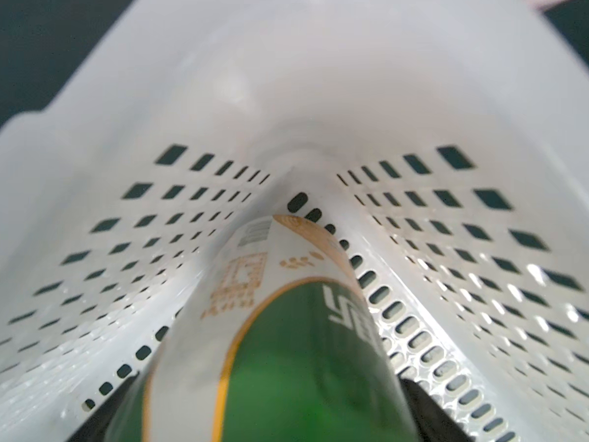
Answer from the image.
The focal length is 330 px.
Q1. Is point (476,36) more in the foreground than point (296,192)?
A: No B: Yes
A1. B

Q2. What's the straight distance from point (489,421) over to point (476,36)?
A: 3.4 inches B: 5.0 inches C: 7.2 inches D: 10.5 inches
A2. C

Q3. Let me check the distance from point (7,203) to point (139,360).
A: 5.7 inches B: 8.5 inches C: 3.8 inches D: 2.5 inches
A3. A

Q4. Figure out whether point (462,439) or point (489,421) is nearer the camera.
A: point (489,421) B: point (462,439)
A4. B

Q5. Work out how far point (7,203) is from the camera's viewpoint.
A: 1.0 inches B: 0.5 inches C: 0.3 inches D: 2.1 inches
A5. D

Q6. Distance to point (139,360) exceeds distance to point (29,379) by how much?
A: 1.4 inches B: 3.2 inches C: 2.1 inches D: 1.0 inches
A6. C

